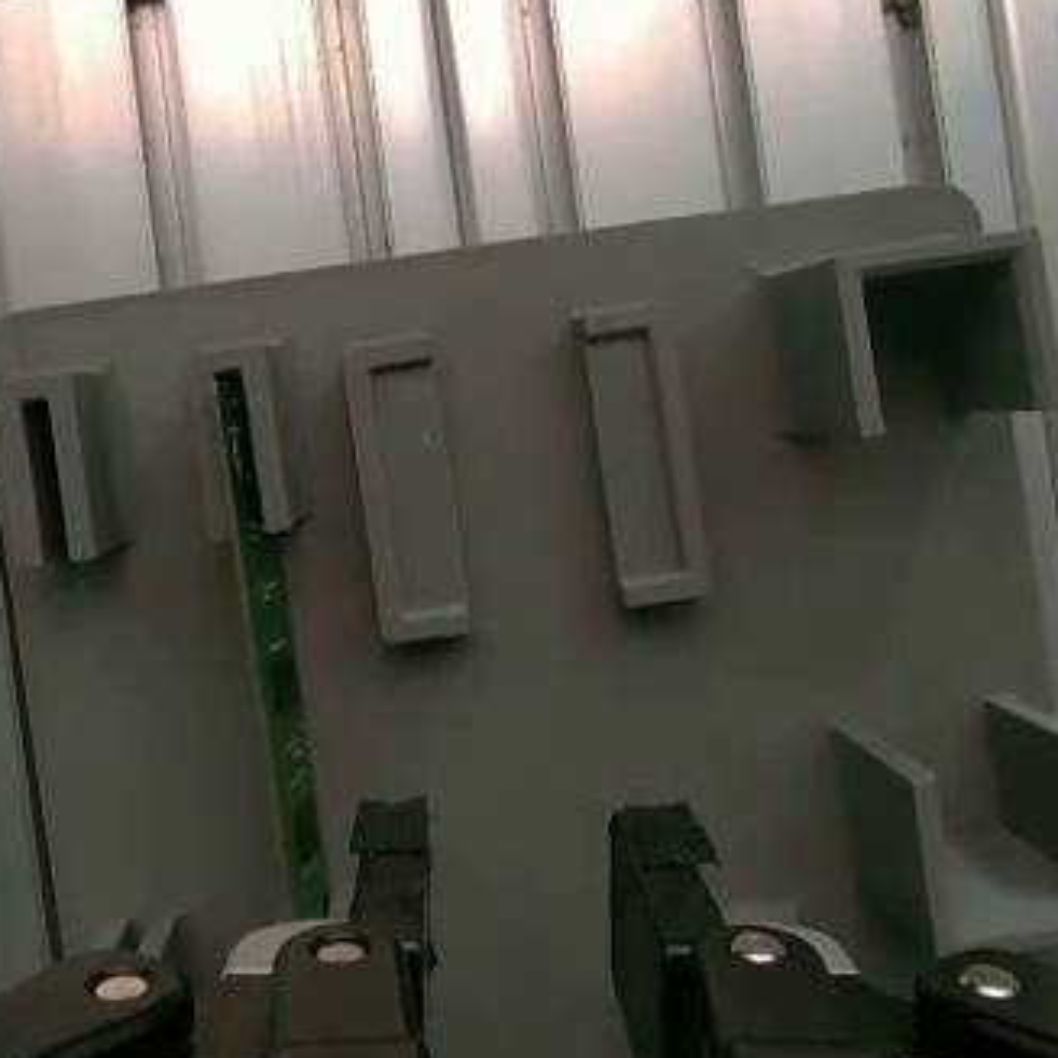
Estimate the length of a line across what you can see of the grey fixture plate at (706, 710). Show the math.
True size ≈ 20.6 cm
Edge pixels: (37, 758), (1036, 615)
Size in pixels = sqrt((1036 - 37)^2 + (758 - 615)^2) = 1009 px
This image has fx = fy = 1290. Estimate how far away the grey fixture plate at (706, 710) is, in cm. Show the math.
Distance from the camera = focal length * true size / size in pixels = 1290 * 20.6 / 1009 = 26.3 cm
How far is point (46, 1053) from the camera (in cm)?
9.8
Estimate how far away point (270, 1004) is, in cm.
10.6
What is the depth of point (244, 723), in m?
0.257
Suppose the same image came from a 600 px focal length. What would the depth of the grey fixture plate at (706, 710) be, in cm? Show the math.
Distance from the camera = focal length * true size / size in pixels = 600 * 20.6 / 1009 = 12.2 cm
